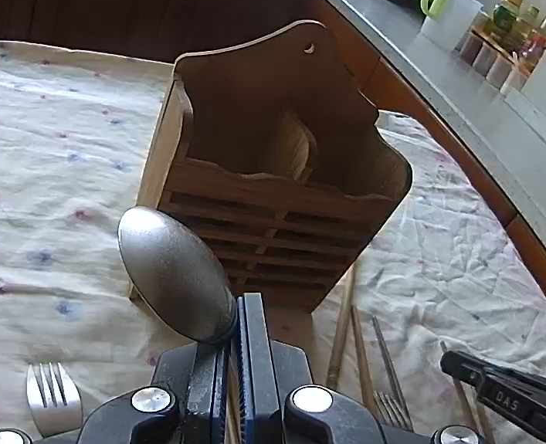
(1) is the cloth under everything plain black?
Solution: no, it's a pale cloth with small coloured spots.
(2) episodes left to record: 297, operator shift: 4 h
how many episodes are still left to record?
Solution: 297 episodes
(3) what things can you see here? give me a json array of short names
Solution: ["wooden holder", "spoon", "forks", "thin sticks", "spotted cloth", "counter", "jars", "gripper"]
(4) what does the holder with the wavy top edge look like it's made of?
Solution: brown wood
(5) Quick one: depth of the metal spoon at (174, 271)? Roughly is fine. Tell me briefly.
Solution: The metal spoon at (174, 271) lies at roughly 10 cm from the camera.
